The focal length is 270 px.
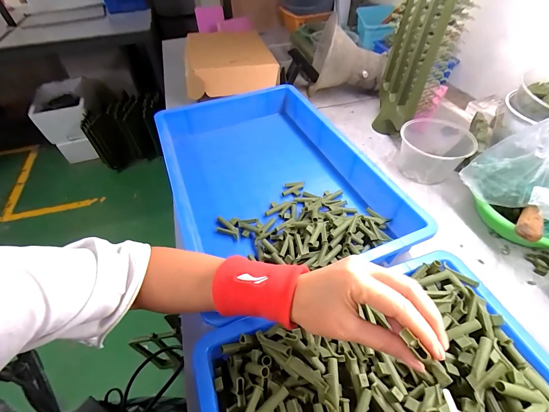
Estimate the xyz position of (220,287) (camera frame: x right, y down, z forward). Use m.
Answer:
(-0.058, 0.087, 0.294)

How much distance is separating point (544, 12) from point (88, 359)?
4.885 feet

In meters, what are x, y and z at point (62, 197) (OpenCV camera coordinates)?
(-1.465, -0.059, 1.892)

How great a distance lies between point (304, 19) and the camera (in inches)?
43.38

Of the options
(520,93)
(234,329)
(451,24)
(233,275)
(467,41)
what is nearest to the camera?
(233,275)

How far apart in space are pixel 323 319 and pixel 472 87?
98.8 centimetres

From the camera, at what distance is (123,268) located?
31.6 cm

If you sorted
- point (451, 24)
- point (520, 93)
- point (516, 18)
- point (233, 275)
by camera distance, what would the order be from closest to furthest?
point (233, 275) < point (451, 24) < point (520, 93) < point (516, 18)

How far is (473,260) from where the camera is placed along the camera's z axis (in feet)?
1.543

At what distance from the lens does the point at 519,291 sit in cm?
43.4

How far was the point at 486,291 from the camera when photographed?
0.351 meters

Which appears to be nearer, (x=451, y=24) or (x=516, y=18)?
(x=451, y=24)

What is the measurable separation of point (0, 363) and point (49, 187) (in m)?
2.132

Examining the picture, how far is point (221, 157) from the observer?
2.274 feet

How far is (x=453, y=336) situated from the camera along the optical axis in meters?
0.305

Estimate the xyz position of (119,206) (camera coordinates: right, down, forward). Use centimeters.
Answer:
(-107.2, 0.4, 189.8)

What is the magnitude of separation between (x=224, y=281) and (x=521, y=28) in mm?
1007

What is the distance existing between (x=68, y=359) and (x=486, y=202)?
40.49 inches

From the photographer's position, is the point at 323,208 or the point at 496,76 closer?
the point at 323,208

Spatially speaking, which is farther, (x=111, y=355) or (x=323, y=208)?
(x=111, y=355)

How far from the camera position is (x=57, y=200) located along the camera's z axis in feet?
6.180

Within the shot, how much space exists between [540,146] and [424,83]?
24.9 cm

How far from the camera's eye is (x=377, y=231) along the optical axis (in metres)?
0.501
